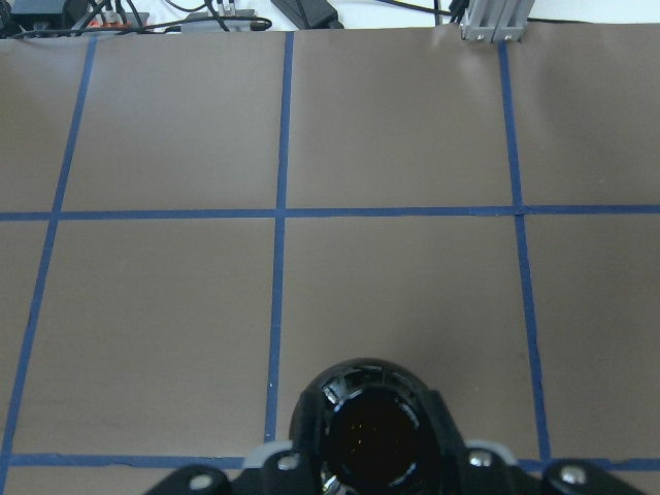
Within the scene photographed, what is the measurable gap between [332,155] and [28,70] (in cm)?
38.7

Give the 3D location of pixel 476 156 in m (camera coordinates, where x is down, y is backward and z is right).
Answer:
(-0.096, -0.509, 0.152)

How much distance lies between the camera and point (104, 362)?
45.4 cm

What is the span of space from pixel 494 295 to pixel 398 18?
1.339 feet

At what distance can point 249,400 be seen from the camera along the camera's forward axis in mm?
438

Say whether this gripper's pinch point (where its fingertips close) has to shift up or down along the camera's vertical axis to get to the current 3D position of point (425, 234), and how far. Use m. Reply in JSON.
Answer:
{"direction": "up", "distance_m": 0.071}

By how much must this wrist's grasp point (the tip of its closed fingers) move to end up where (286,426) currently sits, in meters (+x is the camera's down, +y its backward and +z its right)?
(0.103, -0.269, -0.055)

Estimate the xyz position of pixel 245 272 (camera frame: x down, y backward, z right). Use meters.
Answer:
(0.026, -0.478, -0.089)

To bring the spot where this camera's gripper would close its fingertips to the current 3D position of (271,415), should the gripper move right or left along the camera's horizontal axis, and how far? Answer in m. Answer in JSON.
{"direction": "left", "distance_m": 0.069}

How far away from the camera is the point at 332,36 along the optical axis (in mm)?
568

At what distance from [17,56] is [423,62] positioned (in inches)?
19.34

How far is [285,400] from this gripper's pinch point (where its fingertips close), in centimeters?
29.4

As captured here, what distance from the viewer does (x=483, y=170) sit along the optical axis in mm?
503

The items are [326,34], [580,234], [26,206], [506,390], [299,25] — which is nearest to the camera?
[506,390]

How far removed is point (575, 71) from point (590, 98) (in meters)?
0.037

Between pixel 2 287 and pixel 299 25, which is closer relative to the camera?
pixel 2 287

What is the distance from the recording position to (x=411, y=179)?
50.3 cm

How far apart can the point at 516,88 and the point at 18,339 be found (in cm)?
58.3

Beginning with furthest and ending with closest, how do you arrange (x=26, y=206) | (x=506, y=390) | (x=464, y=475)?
1. (x=26, y=206)
2. (x=506, y=390)
3. (x=464, y=475)

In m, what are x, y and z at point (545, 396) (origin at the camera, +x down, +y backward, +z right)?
(0.135, -0.429, 0.189)

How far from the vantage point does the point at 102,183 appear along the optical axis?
1.695ft

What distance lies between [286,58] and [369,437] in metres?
0.508

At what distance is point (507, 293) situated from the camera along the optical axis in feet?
1.510

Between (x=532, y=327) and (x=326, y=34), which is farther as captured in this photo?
(x=326, y=34)

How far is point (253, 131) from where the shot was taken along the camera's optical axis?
0.530 m

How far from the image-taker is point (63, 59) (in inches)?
22.59
